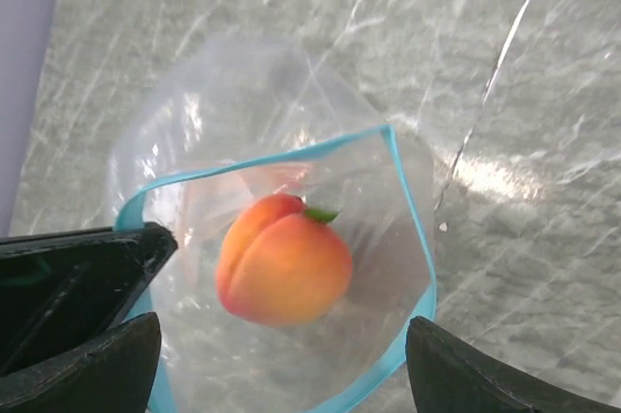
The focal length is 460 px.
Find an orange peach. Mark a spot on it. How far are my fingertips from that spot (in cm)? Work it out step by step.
Where the fingertips would meet: at (279, 326), depth ~ 14.9 cm
Orange peach: at (284, 266), depth ~ 23.5 cm
Forward = object depth - fingertip depth = 23.5 - 14.9 = 8.6 cm
Right of the fingertips ~ 0.0 cm
Down from the fingertips ~ -2.0 cm
Straight-line distance = sqrt(forward**2 + right**2 + down**2) = sqrt(8.6**2 + 0.0**2 + (-2.0)**2) = 8.8 cm
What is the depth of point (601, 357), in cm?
24.0
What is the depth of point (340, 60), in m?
0.322
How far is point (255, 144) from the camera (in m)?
0.363
